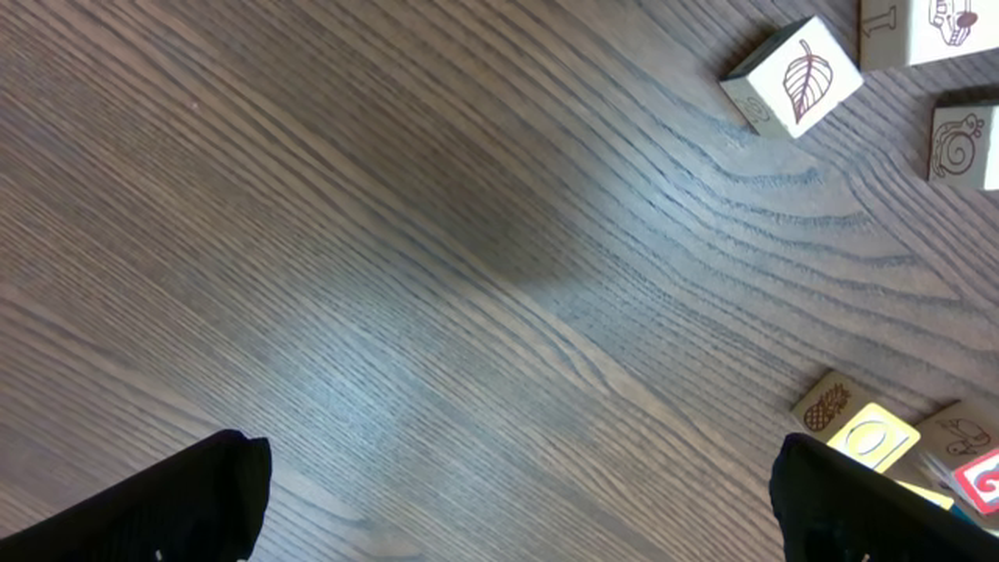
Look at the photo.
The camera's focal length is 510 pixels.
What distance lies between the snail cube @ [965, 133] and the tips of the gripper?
Roughly 21.8 cm
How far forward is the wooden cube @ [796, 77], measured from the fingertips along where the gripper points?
Roughly 12.0 cm
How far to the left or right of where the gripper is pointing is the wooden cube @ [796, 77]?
10.5 cm to the right
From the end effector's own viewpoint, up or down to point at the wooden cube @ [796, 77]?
Up
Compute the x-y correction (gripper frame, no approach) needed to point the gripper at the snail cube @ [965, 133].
17.5 cm to the right; 4.0 cm up
